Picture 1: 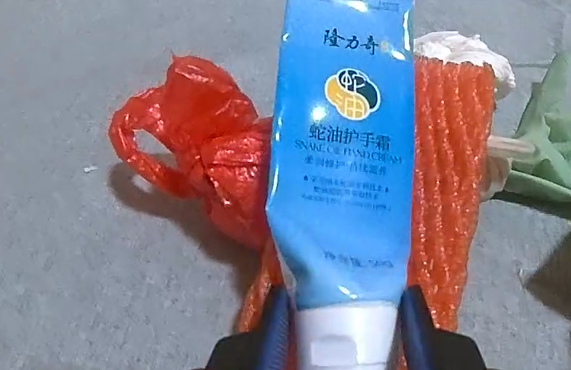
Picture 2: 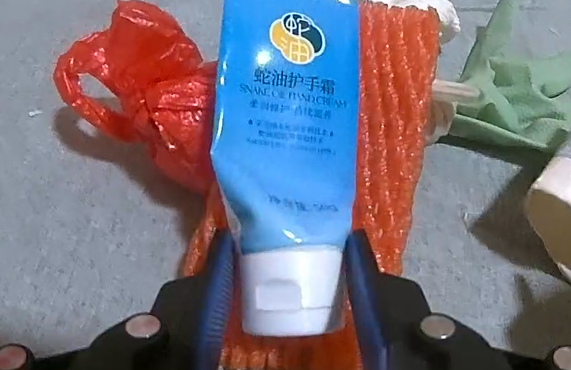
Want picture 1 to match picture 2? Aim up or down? down
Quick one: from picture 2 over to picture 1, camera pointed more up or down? up
